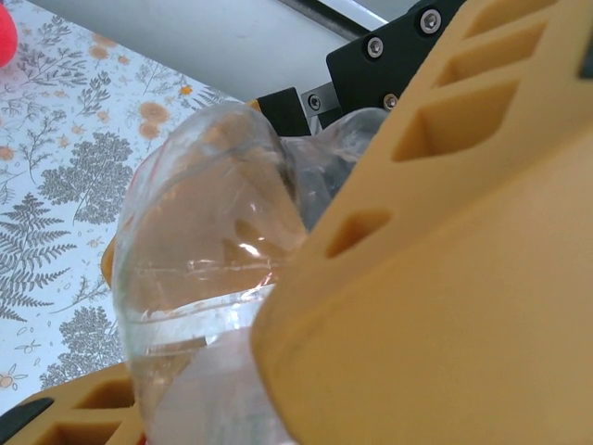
Which one's further back, the spot at 136,113 or the spot at 72,167? The spot at 136,113.
Calculate the distance from the spot at 72,167 to the spot at 278,60. (in inches) No need to be exact. Approximately 18 inches.
Is the spot at 168,102 out past 50 inches from the camera? No.
